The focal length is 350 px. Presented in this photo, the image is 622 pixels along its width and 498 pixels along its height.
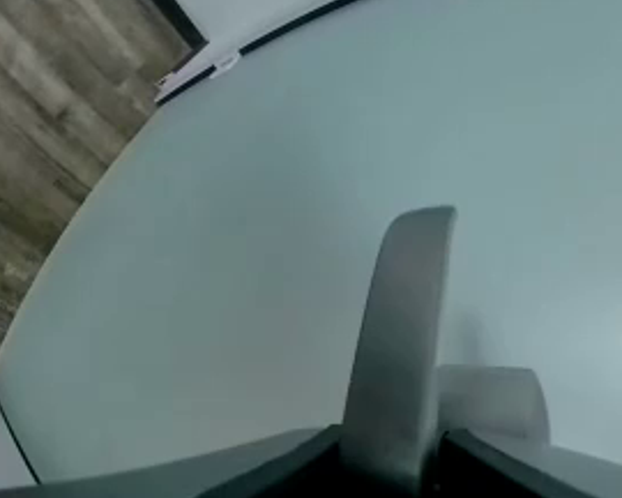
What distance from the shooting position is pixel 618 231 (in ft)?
0.447

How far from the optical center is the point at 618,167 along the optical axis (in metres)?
0.152

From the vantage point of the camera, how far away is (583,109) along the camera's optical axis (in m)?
0.185

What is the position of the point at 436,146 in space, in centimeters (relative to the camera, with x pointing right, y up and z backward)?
(9.3, 8.0, -24.9)

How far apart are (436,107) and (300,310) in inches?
7.93

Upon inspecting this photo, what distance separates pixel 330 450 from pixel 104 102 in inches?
43.56

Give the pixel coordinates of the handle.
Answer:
[406, 319]

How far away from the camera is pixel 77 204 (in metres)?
0.877

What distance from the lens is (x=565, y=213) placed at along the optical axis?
0.161 metres

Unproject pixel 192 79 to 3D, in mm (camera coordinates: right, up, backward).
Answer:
(-340, 463, -931)

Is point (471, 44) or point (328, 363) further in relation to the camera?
point (471, 44)

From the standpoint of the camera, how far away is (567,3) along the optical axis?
255 millimetres

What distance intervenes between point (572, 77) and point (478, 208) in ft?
0.471

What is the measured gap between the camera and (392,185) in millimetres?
252

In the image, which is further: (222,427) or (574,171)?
(222,427)

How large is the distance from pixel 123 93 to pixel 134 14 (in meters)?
0.256

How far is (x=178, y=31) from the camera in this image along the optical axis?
40.87 inches

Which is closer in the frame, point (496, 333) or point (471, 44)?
point (496, 333)
